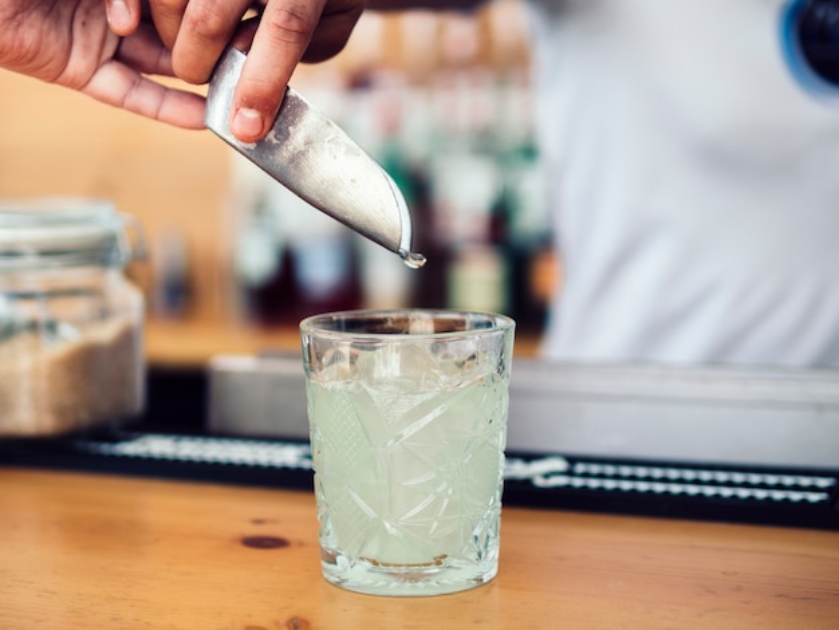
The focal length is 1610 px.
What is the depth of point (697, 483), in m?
0.73
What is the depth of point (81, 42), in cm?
76.2
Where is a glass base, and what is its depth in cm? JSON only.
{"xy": [405, 575], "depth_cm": 61.8}
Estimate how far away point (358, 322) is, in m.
0.66
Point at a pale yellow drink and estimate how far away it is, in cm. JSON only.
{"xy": [409, 459], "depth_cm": 61.7}
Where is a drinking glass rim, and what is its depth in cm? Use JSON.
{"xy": [408, 314], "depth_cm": 66.1}
